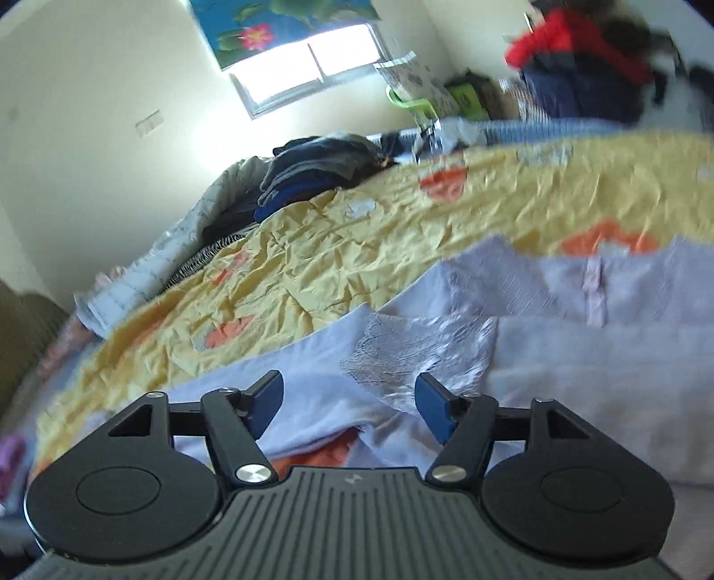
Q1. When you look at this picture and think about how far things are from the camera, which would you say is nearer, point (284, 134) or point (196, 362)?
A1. Point (196, 362), by the look of it.

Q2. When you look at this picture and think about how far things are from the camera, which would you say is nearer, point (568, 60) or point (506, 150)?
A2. Point (506, 150), by the look of it.

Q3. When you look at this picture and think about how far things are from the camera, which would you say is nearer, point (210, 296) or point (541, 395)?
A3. Point (541, 395), by the look of it.

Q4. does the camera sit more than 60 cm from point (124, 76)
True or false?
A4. true

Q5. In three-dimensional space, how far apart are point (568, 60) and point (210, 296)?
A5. I'd say 144.0 cm.

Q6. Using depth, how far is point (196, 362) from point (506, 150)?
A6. roughly 60.2 cm

